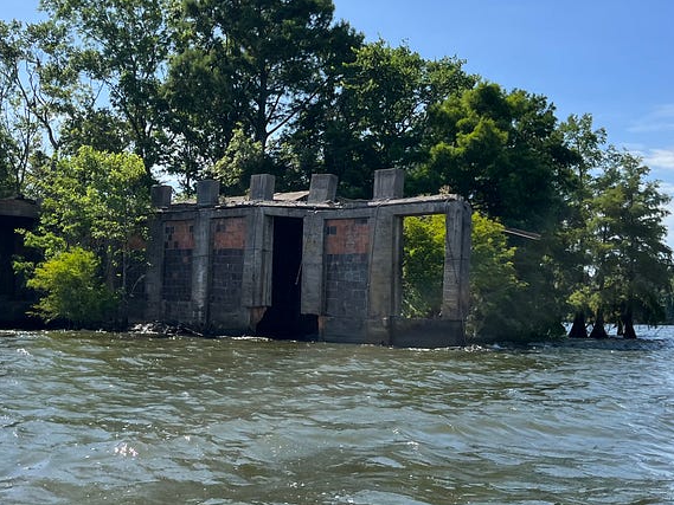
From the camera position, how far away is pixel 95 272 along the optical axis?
2856cm

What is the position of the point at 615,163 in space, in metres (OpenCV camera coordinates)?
(16.19, -5.23, 50.39)

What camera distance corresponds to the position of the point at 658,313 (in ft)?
151

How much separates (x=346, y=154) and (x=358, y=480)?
34716 millimetres

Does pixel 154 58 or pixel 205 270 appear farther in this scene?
pixel 154 58

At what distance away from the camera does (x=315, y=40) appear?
43352mm

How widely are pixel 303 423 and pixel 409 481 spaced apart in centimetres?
271

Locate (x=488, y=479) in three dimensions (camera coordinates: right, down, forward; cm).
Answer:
(126, 190, 713)

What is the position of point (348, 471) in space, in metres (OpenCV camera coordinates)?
(0.09, 1.87, 7.15)

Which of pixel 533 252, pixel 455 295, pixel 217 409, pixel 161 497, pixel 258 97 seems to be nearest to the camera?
pixel 161 497

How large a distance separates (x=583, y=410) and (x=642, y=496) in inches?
210

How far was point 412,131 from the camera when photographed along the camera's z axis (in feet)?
139

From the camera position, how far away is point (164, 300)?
29.3 meters

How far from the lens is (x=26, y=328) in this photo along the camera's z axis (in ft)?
102

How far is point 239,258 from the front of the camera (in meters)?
27.4

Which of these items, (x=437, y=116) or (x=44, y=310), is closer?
(x=44, y=310)

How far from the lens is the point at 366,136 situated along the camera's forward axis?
42010 mm

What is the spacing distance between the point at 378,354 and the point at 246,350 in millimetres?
3349

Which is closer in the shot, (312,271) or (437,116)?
(312,271)

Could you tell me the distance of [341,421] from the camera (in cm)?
973

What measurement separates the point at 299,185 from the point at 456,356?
21.7 metres

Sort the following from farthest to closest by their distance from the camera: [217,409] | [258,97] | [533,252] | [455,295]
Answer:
[258,97], [533,252], [455,295], [217,409]

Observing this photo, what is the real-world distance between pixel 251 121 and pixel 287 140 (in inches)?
91.3
